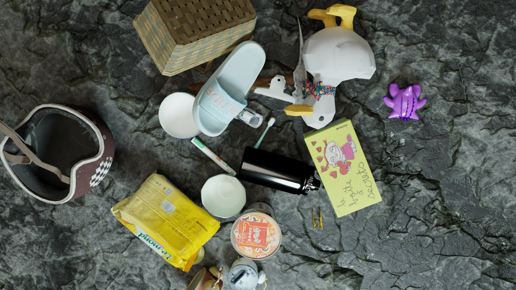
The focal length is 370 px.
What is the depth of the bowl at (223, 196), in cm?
96.6
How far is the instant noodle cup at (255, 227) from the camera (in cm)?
94.4
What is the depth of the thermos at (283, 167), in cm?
92.5
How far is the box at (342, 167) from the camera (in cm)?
91.9
